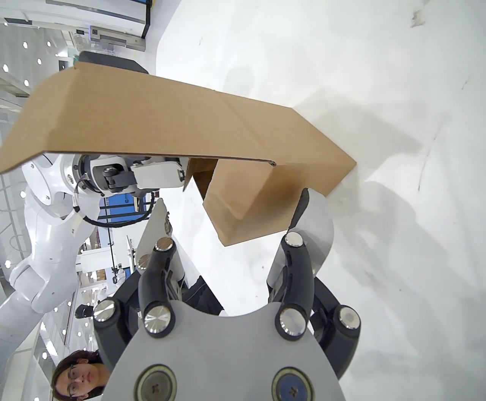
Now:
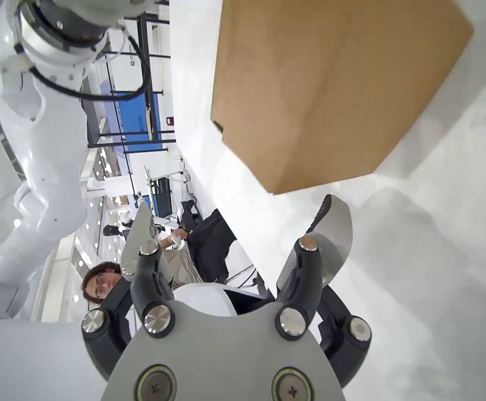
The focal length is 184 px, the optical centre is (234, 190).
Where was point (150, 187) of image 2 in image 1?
[132, 257]
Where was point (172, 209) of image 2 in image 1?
hidden
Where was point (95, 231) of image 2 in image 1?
[64, 315]
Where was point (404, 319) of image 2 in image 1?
hidden
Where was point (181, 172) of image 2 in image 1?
hidden
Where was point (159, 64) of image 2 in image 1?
hidden
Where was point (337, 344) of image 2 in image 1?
on the gripper
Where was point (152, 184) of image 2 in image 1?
[133, 255]
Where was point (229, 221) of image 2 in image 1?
[207, 281]
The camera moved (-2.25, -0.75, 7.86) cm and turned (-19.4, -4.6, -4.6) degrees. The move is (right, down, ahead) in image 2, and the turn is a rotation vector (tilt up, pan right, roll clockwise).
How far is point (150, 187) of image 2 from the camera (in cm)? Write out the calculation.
Match in image 1: (132, 257)
Lens distortion: small
Corrected for the turn = (132, 257) rotated by (19.4, 4.6, 4.6) degrees = (153, 184)
Shift in x = 153 - 150 = 3 px, too small to triangulate
Depth by eye ≈ 254.3 cm
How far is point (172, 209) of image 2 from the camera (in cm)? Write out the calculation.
Match in image 1: hidden, so can't triangulate
Depth by eye ≈ 299.5 cm
